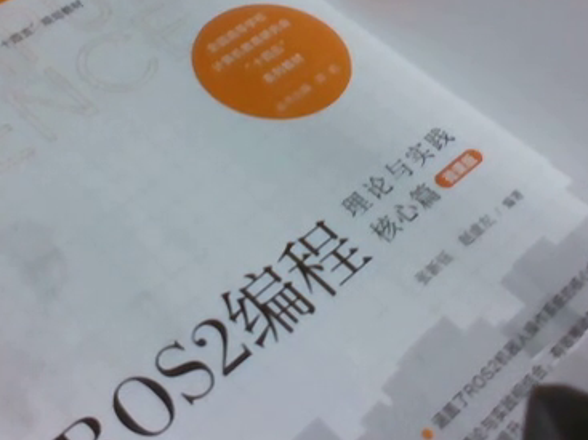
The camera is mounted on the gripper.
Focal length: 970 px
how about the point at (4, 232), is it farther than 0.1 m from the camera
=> yes
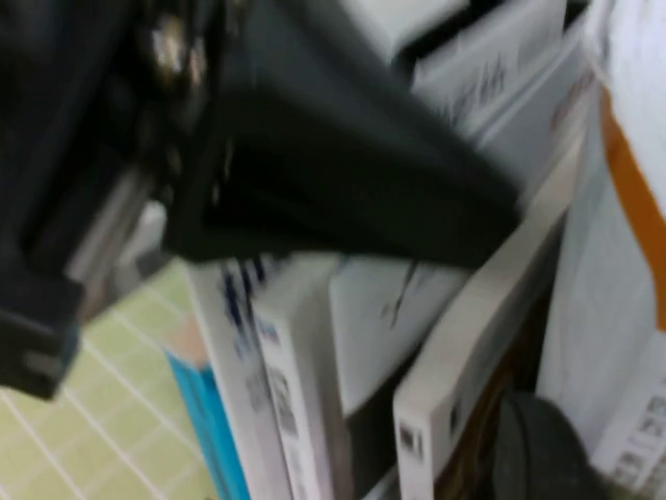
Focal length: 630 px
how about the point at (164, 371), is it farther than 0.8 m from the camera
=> no
